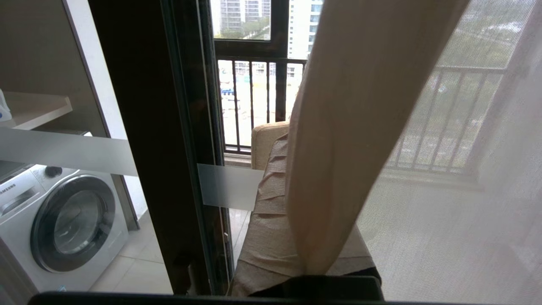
How far into the scene is pixel (275, 81), counting from the camera? Tell me briefly.
About 1.91 m.

Between pixel (130, 91) and pixel (275, 81), what's the distance? Tell me briefly.
Somewhere around 1.65 m.

Compute the depth of pixel (237, 66) in camera coordinates. Tell me briefly.
It's about 1.90 m away.

Is pixel (295, 62) more than 0.91 m from where the picture was taken? Reply YES or NO.
YES

Find the depth of pixel (134, 67). Tell me briefly.
Maybe 0.32 m.

Depth of pixel (194, 94) from the viewer? Tell me briefly.
Maybe 0.36 m.

How far does pixel (130, 91) lie from the point of view of this shot? Tell me briefly.
The depth is 0.33 m.

